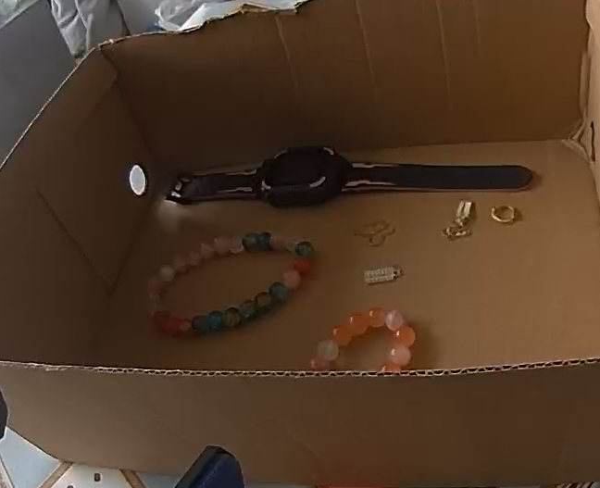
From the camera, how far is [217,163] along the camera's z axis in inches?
15.17

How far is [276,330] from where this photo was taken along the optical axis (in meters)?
0.284

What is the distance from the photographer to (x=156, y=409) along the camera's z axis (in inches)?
6.88

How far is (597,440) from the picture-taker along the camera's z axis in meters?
0.150

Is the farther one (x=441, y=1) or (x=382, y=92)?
(x=382, y=92)

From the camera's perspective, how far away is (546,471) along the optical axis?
17.7 cm

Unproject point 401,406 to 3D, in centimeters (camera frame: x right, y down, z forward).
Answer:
(2.6, 4.3, 14.3)

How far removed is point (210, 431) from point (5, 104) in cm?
150.4

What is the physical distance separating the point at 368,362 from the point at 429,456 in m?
0.081

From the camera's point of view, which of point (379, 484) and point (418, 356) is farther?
point (418, 356)

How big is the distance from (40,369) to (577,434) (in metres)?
0.169

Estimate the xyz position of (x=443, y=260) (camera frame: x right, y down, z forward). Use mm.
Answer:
(72, 8, 281)

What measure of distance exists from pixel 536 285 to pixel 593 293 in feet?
0.091

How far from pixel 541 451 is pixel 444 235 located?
0.148 metres

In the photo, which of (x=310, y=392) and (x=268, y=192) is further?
(x=268, y=192)

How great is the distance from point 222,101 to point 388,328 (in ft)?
0.591

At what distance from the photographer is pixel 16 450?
29.4 centimetres

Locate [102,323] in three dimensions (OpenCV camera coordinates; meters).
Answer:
(-0.122, 0.044, 0.329)

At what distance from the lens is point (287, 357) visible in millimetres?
271

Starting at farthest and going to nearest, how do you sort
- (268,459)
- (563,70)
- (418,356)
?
(563,70)
(418,356)
(268,459)

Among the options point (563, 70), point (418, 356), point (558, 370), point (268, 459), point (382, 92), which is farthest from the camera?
point (382, 92)

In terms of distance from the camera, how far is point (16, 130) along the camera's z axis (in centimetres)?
143.7

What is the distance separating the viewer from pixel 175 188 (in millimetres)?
382
